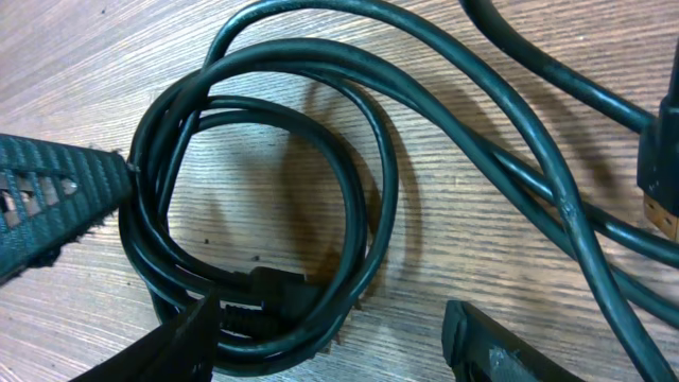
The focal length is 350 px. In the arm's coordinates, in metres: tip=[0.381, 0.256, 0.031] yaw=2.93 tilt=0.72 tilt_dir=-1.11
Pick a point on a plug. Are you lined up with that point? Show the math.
Plug: at (659, 141)
Where the gripper would land if it went straight down: (388, 292)
Error right in the picture: about 0.076 m
Error up in the picture: about 0.045 m
Picture right, in the arm's axes = (cos(yaw), sin(yaw)) = (cos(2.93), sin(2.93)) = (-0.978, 0.210)
Picture up, in the arm's axes = (-sin(yaw), cos(yaw)) = (-0.210, -0.978)
Move = error right * picture right + error up * picture up = 0.076 * (-0.978, 0.210) + 0.045 * (-0.210, -0.978) = (-0.084, -0.028) m
Target = tip + move = (0.381, 0.256) + (-0.084, -0.028) = (0.297, 0.228) m
Distance to move = sqrt((-0.084)^2 + (-0.028)^2) = 0.089 m
Lined up (within 0.02 m)? 0.089 >= 0.02, so no
